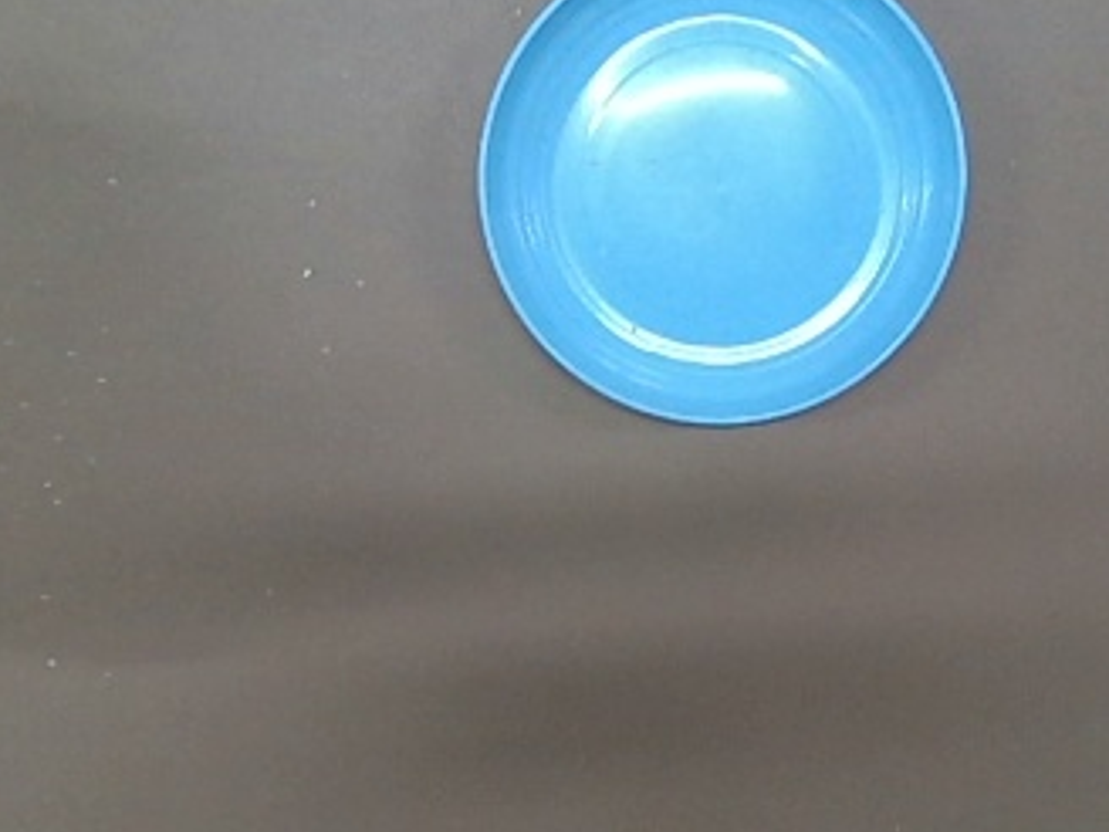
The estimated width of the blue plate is 198 millimeters.
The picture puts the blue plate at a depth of 547 millimeters.
